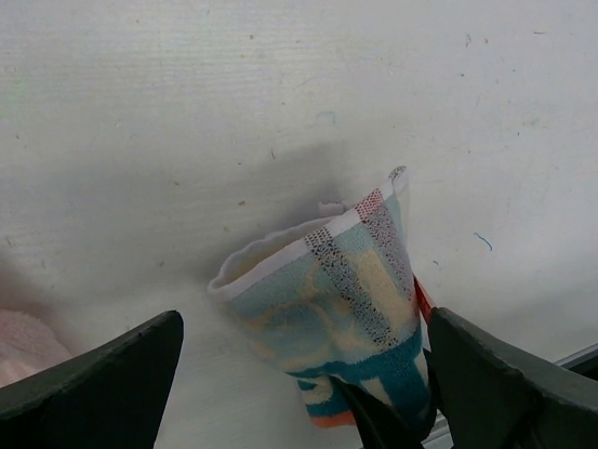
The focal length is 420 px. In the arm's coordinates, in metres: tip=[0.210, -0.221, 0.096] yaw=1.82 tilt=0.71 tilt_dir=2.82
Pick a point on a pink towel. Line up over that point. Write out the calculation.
Pink towel: pixel (17, 346)
Where the gripper would land: (276, 285)
Gap right in the image ~ -0.098 m
Gap up in the image ~ -0.019 m
Image right, in the arm's axes = (cos(yaw), sin(yaw)) = (cos(1.82), sin(1.82)) = (-0.247, 0.969)
Image up, in the arm's axes = (-sin(yaw), cos(yaw)) = (-0.969, -0.247)
Move = gap right * image right + gap up * image up = -0.098 * (-0.247, 0.969) + (-0.019) * (-0.969, -0.247) = (0.043, -0.090) m
Target = tip + move = (0.210, -0.221) + (0.043, -0.090) = (0.253, -0.311) m
Length of the move = sqrt(0.043**2 + (-0.090)**2) = 0.100 m
Lined up to begin with (within 0.02 m)? 0.100 >= 0.02, so no
